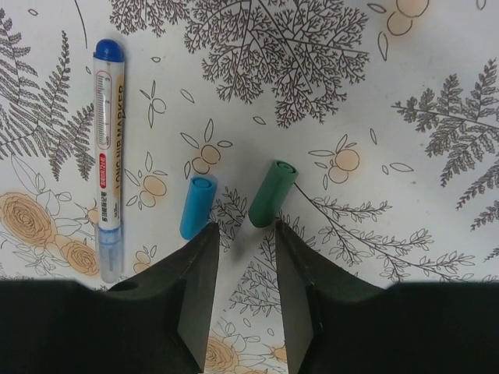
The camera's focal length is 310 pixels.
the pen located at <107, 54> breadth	1.1cm
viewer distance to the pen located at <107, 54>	12.2cm
